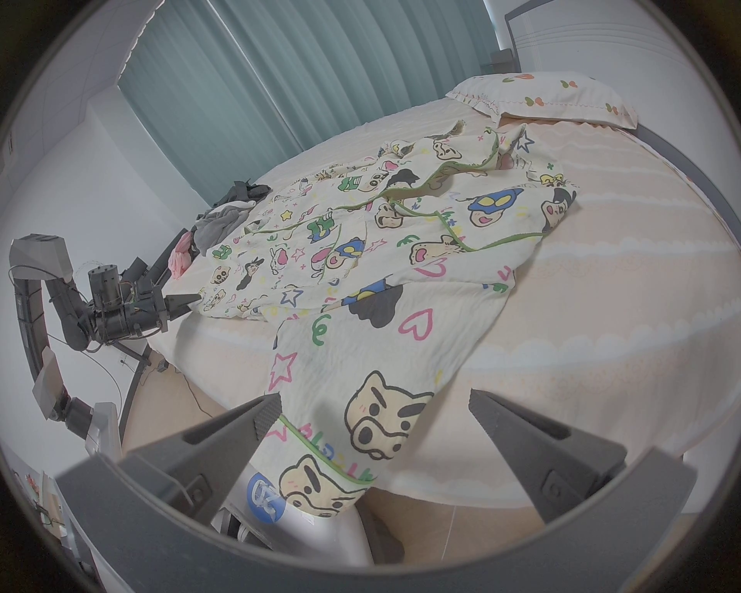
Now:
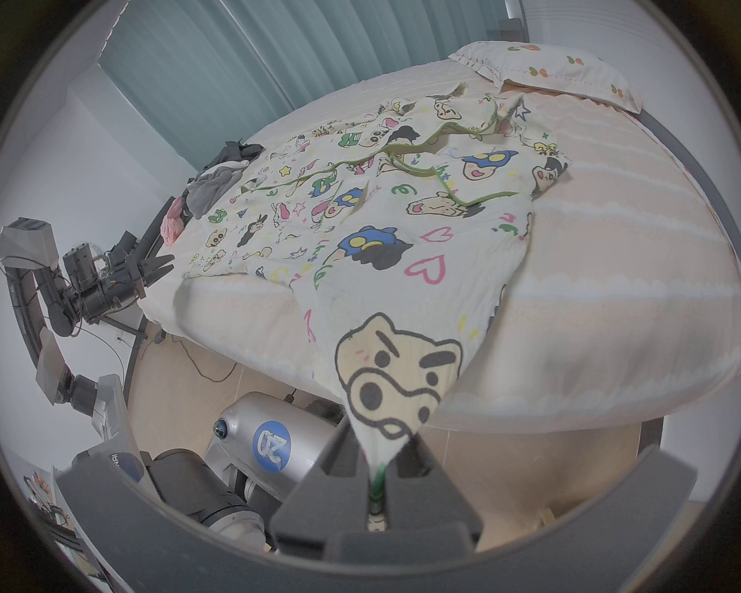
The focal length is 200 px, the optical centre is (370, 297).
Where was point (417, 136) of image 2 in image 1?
[416, 178]
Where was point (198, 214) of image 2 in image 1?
[205, 251]
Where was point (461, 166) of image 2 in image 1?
[468, 214]
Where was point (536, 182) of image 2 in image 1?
[546, 218]
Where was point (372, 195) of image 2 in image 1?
[373, 246]
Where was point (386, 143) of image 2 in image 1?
[385, 188]
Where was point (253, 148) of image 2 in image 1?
[261, 189]
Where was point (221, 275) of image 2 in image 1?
[220, 318]
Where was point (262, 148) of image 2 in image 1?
[269, 189]
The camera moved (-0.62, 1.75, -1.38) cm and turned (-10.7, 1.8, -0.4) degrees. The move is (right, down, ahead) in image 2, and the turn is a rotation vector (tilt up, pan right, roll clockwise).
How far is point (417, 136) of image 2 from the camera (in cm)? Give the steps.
Match in image 1: (416, 178)
Lens distortion: too large to triangulate
Depth by eye ~ 20.3 cm
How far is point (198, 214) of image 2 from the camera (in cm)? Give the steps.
Match in image 1: (205, 251)
Lens distortion: too large to triangulate
Depth by eye ~ 51.3 cm
